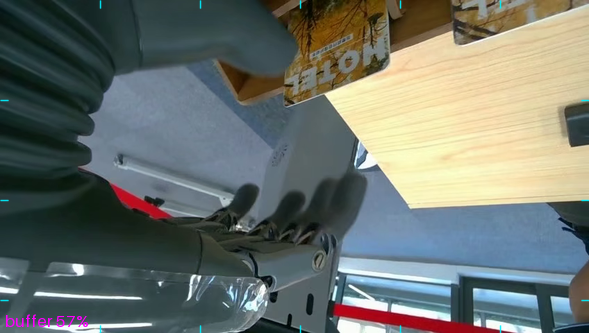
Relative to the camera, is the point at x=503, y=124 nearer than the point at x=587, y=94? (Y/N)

N

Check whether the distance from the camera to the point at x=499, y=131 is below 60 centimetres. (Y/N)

Y

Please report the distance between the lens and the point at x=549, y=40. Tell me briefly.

20.5 centimetres, roughly.

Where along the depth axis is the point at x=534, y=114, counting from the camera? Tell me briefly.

Roughly 26.2 centimetres.

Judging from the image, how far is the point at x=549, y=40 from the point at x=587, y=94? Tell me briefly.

Just about 6.9 centimetres.

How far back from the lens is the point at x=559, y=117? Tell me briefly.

Roughly 25.9 centimetres.

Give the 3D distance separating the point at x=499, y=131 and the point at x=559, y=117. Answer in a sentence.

They're about 4.4 centimetres apart.

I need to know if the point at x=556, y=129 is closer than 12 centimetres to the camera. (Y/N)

N

